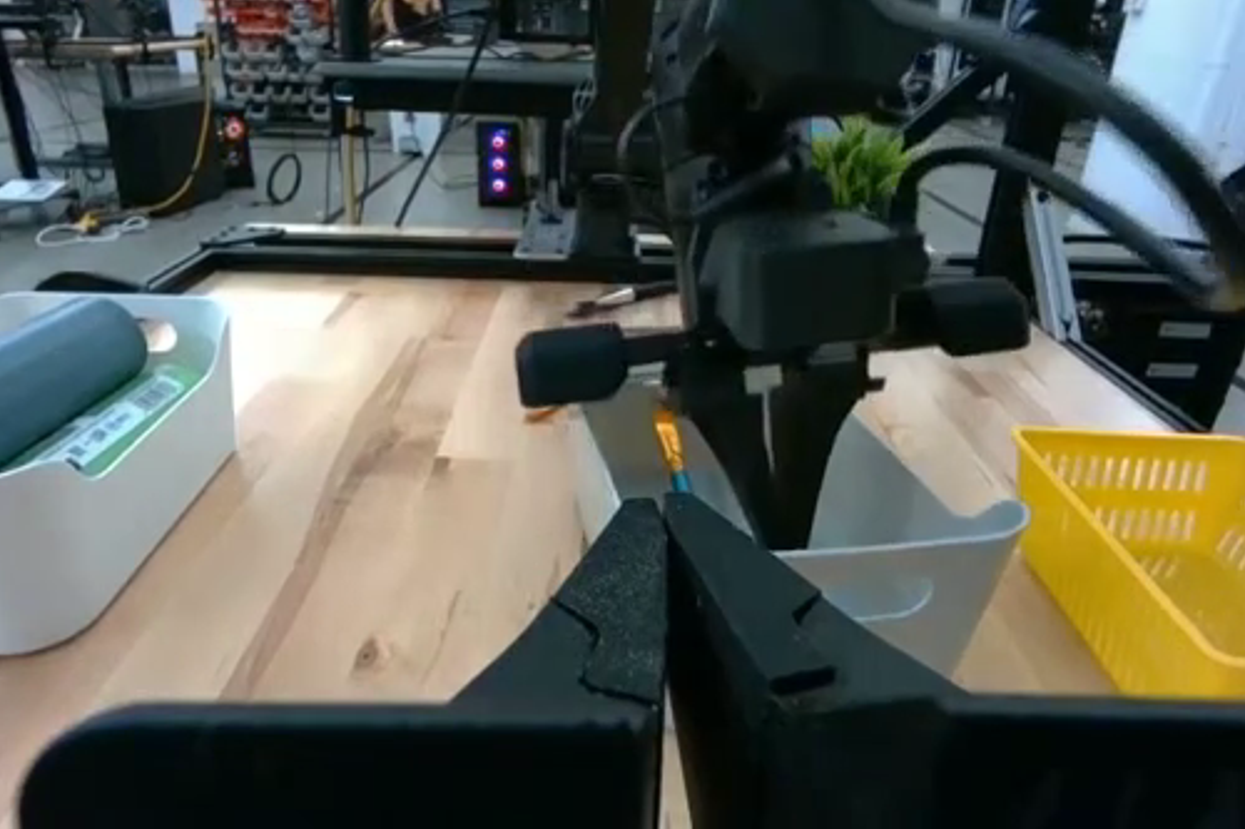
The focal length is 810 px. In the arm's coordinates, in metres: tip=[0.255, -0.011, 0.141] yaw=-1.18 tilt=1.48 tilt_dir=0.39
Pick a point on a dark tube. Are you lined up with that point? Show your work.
Dark tube: pixel (3, 387)
Going straight down, the gripper lands: below the picture
Error right in the picture ≈ -0.258 m
Error up in the picture ≈ 0.218 m
Picture right, in the arm's axes = (cos(yaw), sin(yaw)) = (cos(-1.18), sin(-1.18)) = (0.381, -0.925)
Picture up, in the arm's axes = (-sin(yaw), cos(yaw)) = (0.925, 0.381)
Move = error right * picture right + error up * picture up = -0.258 * (0.381, -0.925) + 0.218 * (0.925, 0.381) = (0.103, 0.322) m
Target = tip + move = (0.255, -0.011) + (0.103, 0.322) = (0.358, 0.311) m
Distance to move = sqrt(0.103^2 + 0.322^2) = 0.338 m
Lined up (within 0.02 m)? 0.338 >= 0.02, so no
